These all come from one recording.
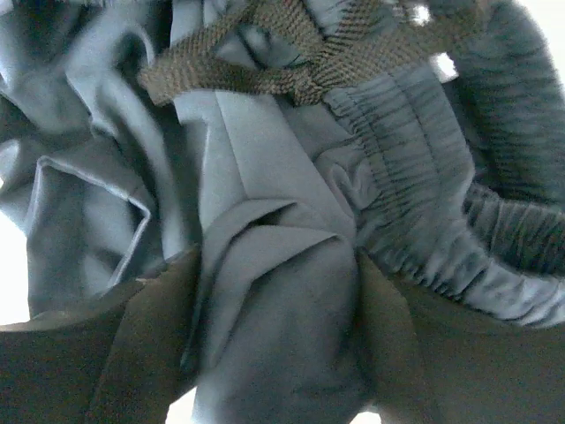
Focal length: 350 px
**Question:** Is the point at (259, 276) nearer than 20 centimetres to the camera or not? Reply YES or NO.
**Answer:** YES

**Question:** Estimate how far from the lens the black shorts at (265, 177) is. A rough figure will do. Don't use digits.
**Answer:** Twelve centimetres

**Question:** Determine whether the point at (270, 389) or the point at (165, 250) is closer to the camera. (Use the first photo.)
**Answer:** The point at (270, 389)

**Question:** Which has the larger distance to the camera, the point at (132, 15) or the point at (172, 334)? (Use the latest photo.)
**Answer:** The point at (132, 15)

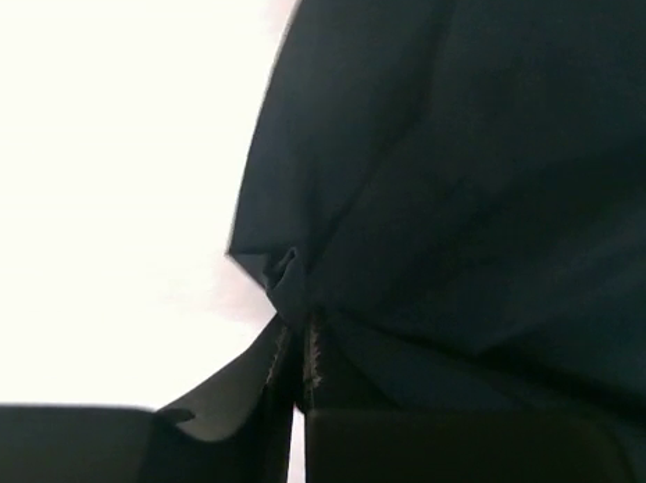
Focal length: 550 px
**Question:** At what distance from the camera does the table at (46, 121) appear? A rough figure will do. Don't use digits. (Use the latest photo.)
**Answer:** Sixteen centimetres

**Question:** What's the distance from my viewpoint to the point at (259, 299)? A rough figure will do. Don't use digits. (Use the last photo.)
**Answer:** Seventeen centimetres

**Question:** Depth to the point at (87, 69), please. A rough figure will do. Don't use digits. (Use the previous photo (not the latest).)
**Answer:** Fifteen centimetres

